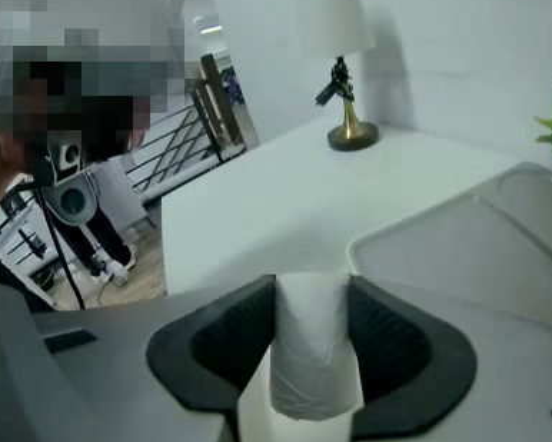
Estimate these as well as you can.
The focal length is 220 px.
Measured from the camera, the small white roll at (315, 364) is 0.096 metres away.
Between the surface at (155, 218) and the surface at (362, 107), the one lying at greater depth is the surface at (155, 218).
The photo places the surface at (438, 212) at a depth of 0.168 metres.
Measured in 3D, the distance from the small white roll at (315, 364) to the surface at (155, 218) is 2.351 metres.
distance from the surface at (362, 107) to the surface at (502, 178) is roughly 0.482 metres
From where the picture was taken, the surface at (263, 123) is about 1.315 metres away.
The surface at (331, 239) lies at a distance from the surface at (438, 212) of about 0.158 metres.
